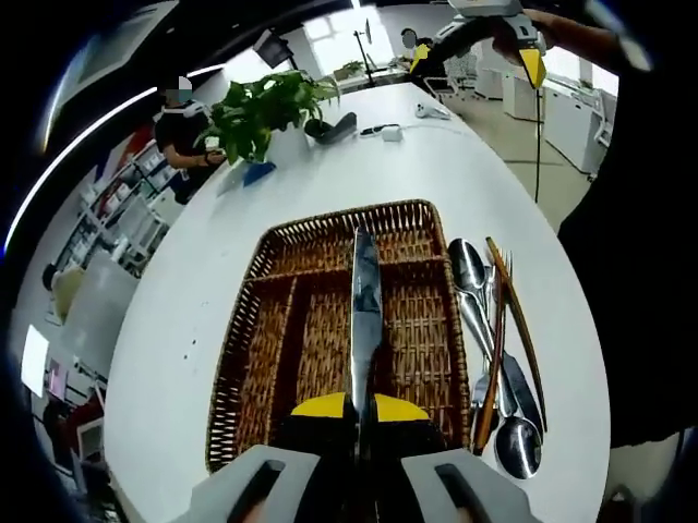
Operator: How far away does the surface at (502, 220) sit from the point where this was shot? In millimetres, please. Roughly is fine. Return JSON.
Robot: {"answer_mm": 288}
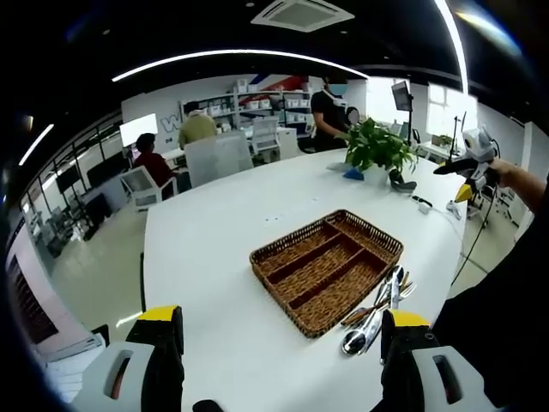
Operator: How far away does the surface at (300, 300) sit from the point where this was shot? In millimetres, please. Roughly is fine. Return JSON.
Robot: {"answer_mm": 361}
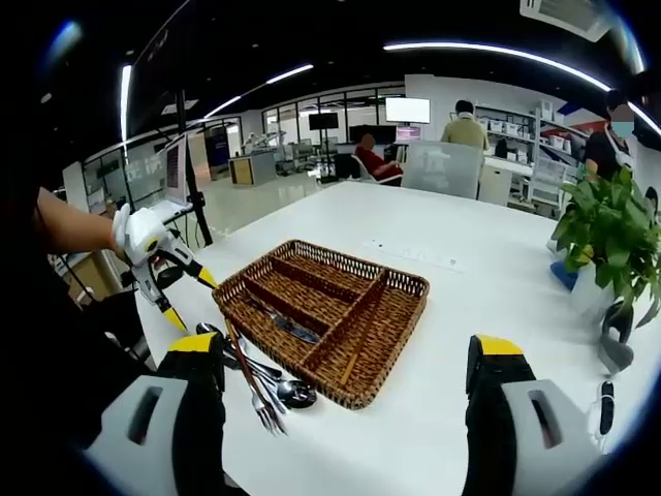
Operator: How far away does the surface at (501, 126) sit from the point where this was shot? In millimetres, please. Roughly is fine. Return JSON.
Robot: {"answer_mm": 3231}
